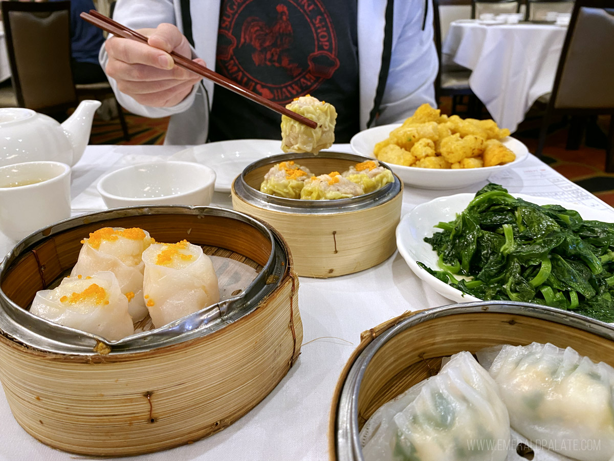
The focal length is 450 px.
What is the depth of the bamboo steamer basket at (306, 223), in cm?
37.5
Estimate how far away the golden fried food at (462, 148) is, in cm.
54.3
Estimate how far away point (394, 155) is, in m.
0.548
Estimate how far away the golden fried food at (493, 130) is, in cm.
61.0
